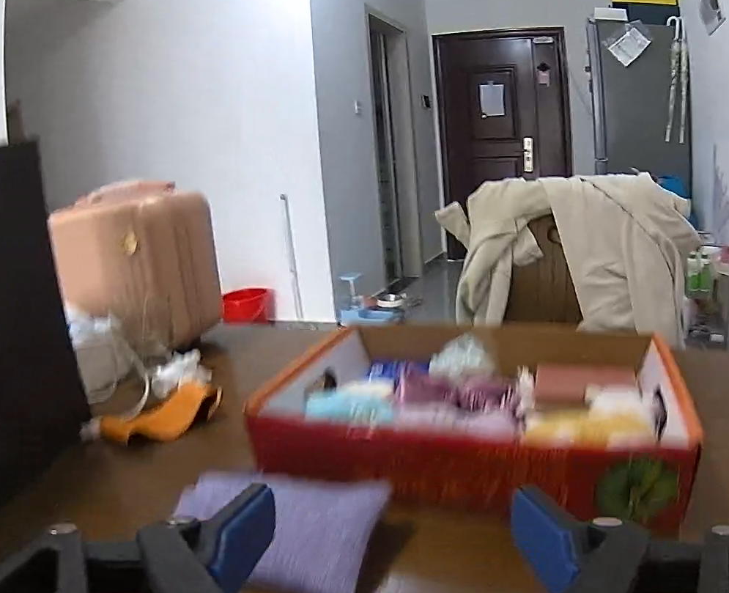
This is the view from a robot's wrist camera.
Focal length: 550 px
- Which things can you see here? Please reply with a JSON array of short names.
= ["purple cloth", "open red box", "pink case", "orange strap-like item", "brown table", "chair", "beige garment", "dark door", "grey fridge", "red basin"]
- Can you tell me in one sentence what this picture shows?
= A gripper with blue-padded fingers is over a brown table holding a purple cloth and an open red box of colourful soft-looking items, with a pink case to the left and a draped chair and dark door behind.
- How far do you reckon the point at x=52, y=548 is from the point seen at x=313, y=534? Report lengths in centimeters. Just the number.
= 25.6
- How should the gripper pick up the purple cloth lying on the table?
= Pinch it gently by an edge or corner and lift it slowly so it doesn't drag.
